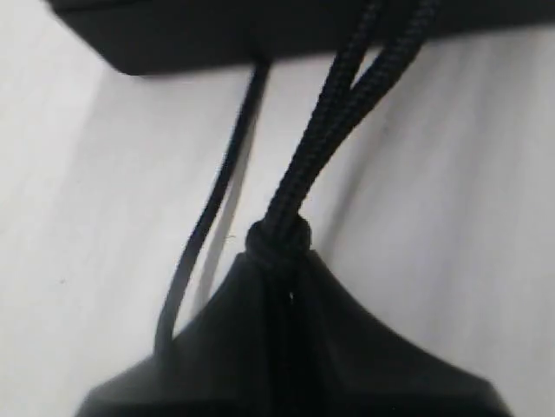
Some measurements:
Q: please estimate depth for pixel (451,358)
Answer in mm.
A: 196
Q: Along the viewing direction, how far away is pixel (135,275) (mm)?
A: 227
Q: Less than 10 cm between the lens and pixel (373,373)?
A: Yes.
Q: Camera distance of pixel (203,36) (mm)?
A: 203
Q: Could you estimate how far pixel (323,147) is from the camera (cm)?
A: 11.8
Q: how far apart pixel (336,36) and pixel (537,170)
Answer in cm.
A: 11.6
